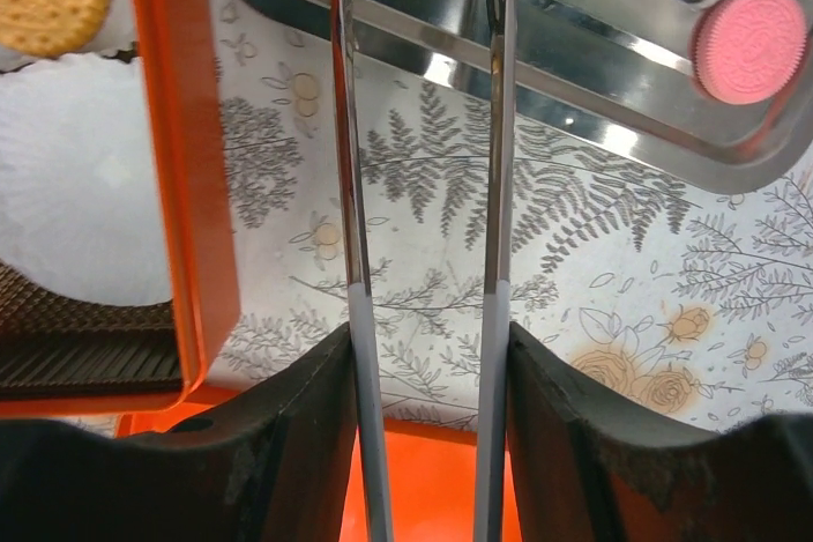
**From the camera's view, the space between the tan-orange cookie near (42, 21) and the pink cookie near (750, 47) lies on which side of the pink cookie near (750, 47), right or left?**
left

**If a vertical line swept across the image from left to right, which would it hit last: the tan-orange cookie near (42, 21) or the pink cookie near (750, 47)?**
the pink cookie

